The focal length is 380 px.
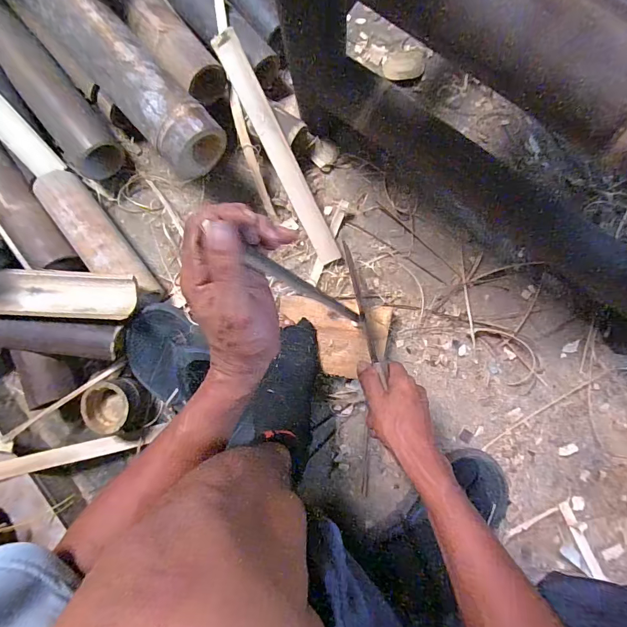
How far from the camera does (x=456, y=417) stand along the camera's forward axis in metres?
0.591

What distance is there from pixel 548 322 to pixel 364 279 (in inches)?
11.23

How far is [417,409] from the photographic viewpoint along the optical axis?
432mm

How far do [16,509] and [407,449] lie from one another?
0.579 meters

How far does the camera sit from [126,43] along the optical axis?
49.5 cm

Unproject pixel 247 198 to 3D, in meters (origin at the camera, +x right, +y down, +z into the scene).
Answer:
(-0.107, -0.187, 0.617)

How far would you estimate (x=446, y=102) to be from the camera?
0.595 m

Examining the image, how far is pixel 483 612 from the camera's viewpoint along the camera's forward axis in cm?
31.7

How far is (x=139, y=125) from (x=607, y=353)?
2.435 feet

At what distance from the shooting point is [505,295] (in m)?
0.586

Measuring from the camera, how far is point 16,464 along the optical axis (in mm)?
568

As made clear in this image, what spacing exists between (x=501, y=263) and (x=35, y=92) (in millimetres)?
776

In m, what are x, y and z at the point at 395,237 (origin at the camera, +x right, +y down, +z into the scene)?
(0.130, -0.121, 0.606)

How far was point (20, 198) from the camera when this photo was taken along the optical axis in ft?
1.929

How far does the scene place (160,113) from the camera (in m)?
0.483

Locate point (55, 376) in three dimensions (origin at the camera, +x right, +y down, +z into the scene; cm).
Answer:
(-38.0, 9.2, 56.1)

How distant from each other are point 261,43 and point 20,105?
0.387 meters

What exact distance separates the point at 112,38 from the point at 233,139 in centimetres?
18.9
